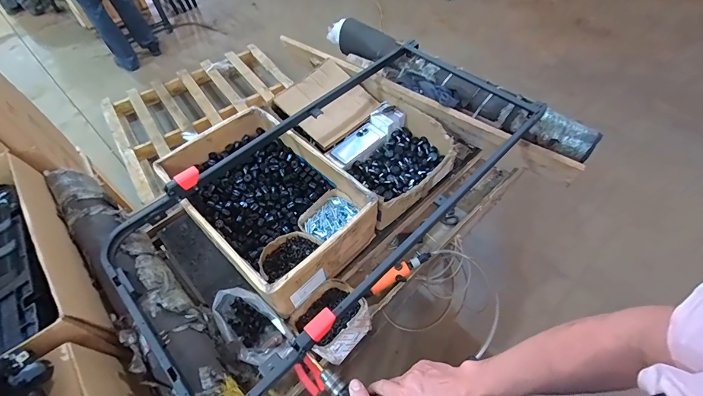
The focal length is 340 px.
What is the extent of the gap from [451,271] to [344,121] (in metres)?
0.909

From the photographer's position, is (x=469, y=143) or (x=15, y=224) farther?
(x=469, y=143)

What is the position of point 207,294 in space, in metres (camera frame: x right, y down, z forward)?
(-0.393, 0.262, 0.935)

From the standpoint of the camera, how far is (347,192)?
0.939 metres

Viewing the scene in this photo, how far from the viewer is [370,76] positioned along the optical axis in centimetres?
116.3

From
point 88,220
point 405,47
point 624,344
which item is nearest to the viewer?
point 624,344

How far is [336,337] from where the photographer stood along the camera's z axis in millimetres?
757

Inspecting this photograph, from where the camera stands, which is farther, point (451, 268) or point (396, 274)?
point (451, 268)

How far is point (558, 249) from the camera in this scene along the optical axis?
175.6cm

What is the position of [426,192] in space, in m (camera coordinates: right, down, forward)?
(0.210, -0.016, 0.960)

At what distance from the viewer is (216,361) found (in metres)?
0.677

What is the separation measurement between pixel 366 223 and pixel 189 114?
2.090 m

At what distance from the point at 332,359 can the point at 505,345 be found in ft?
3.196

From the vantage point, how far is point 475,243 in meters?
1.757

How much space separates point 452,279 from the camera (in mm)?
1594

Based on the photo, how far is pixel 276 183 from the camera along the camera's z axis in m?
1.017

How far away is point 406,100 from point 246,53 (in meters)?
2.000

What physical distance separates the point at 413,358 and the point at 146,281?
111.9cm

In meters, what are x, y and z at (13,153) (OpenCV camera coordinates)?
(-0.845, -0.112, 0.858)

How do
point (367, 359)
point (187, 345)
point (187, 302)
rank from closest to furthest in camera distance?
point (187, 345) < point (187, 302) < point (367, 359)

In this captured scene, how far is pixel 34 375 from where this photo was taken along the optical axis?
525 millimetres

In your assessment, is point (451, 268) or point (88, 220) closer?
point (88, 220)

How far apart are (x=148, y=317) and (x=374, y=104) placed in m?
0.870
